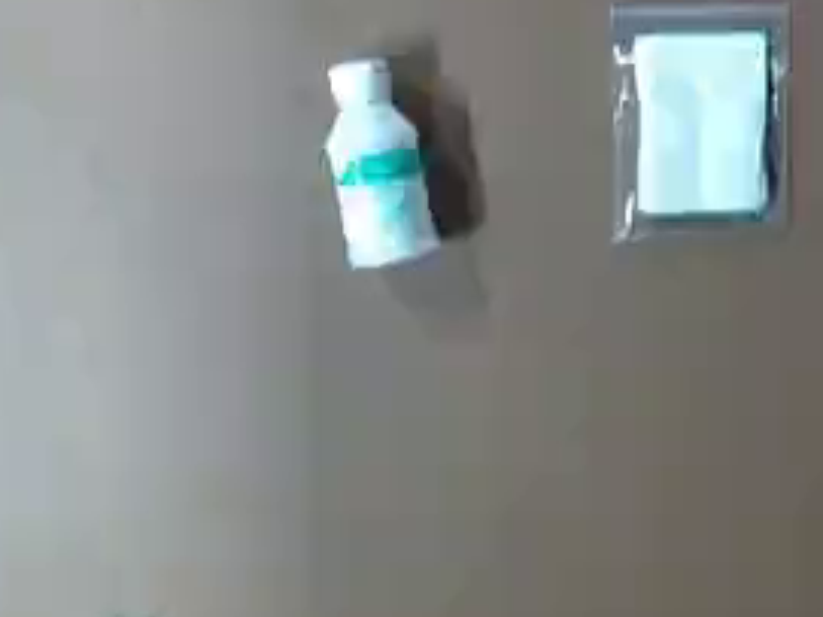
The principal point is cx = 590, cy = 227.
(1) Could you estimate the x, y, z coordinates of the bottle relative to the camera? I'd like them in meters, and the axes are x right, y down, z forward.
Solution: (-0.104, -0.040, 0.568)
